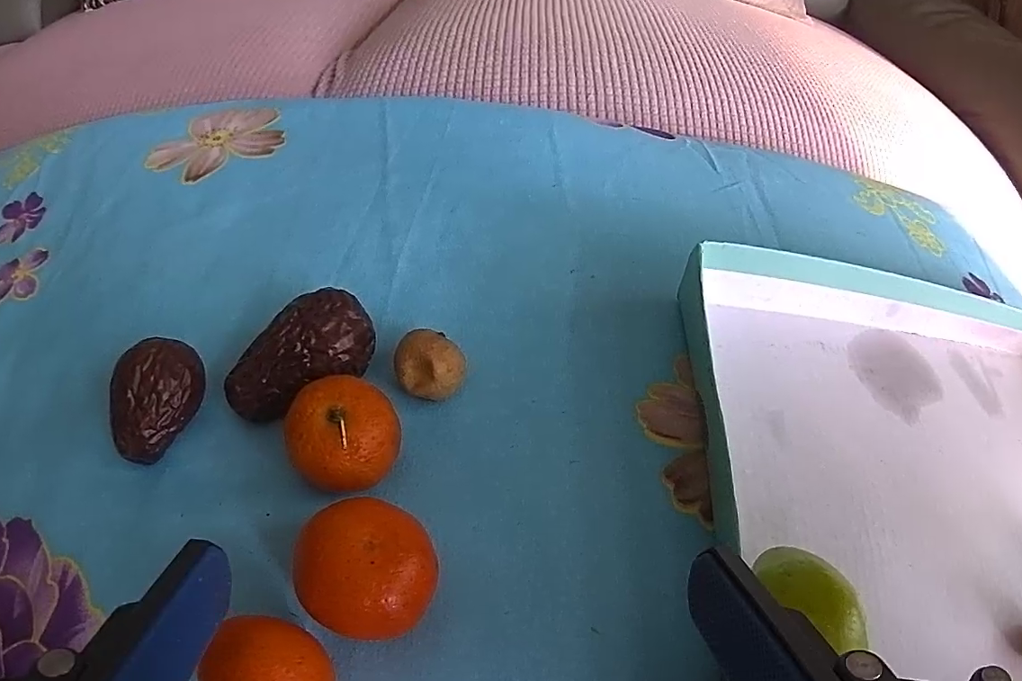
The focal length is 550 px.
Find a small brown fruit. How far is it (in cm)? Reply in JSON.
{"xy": [430, 363], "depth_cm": 17.9}
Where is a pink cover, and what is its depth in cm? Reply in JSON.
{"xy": [446, 38], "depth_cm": 38.3}
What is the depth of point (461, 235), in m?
0.235
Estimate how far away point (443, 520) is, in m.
0.164
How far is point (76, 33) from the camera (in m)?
0.489
